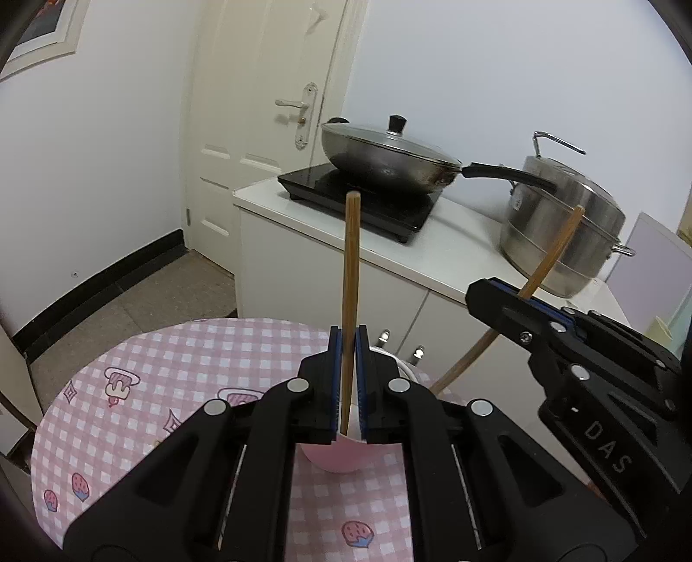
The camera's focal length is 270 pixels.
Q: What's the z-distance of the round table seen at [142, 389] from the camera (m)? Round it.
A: about 0.20 m
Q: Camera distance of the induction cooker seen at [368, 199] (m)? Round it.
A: about 0.48 m
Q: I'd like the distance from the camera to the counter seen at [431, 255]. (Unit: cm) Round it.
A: about 44 cm
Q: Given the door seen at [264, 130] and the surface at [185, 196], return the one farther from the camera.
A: the surface at [185, 196]
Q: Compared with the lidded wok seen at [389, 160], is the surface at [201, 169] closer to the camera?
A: no
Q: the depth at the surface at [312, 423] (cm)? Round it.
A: about 7 cm
